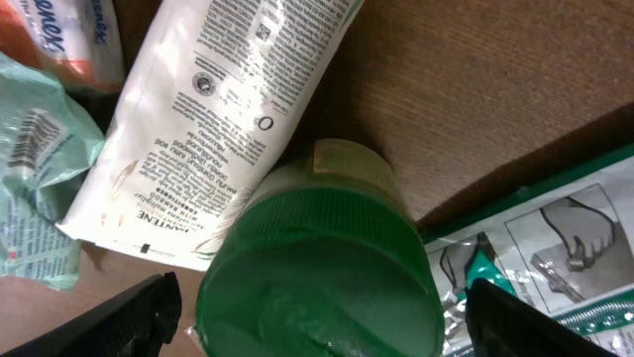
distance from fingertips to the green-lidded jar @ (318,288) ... 21 mm
